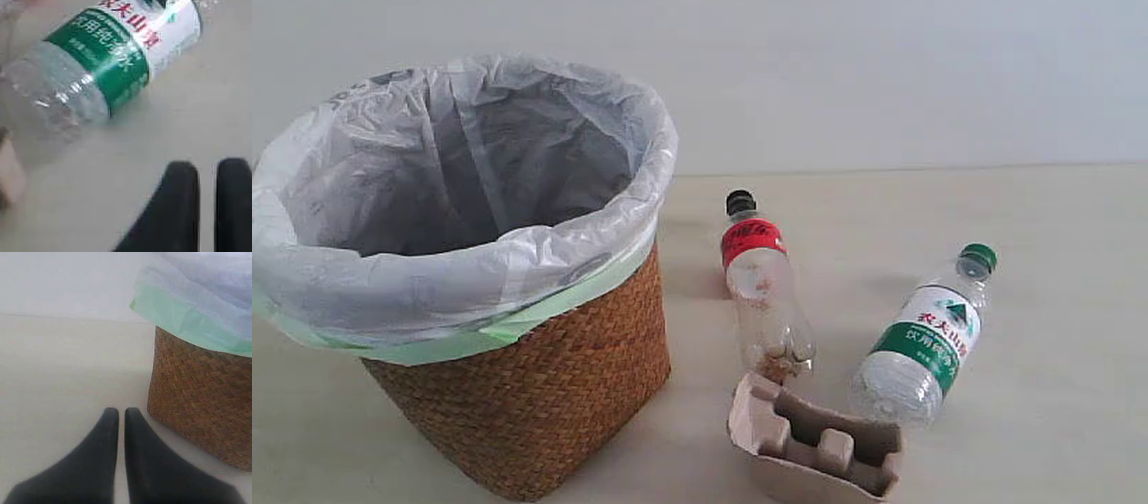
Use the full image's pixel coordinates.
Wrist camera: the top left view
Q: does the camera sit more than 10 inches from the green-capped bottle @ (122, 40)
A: Yep.
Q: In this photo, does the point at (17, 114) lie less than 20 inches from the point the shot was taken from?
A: Yep.
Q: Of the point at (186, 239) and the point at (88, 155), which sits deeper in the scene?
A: The point at (88, 155).
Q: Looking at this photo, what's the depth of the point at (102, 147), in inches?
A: 14.5 inches.
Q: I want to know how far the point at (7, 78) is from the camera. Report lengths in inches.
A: 14.0 inches.
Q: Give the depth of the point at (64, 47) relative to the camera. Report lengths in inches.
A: 13.8 inches.
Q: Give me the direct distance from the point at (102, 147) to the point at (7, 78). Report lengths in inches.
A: 2.7 inches.
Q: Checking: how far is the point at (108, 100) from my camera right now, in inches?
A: 14.0 inches.
